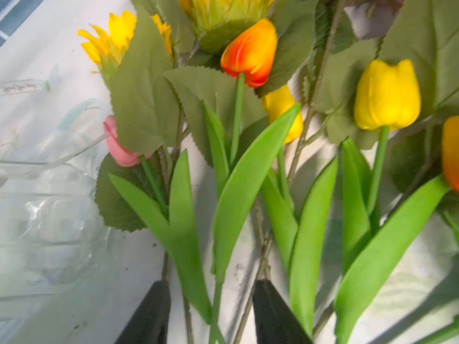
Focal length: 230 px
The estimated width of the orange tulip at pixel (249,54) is 2.8 centimeters.
